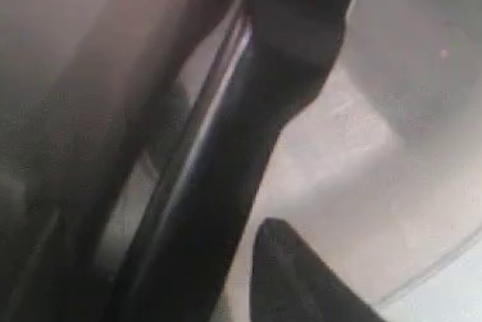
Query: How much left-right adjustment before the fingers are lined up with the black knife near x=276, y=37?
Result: Right: 0.6 in
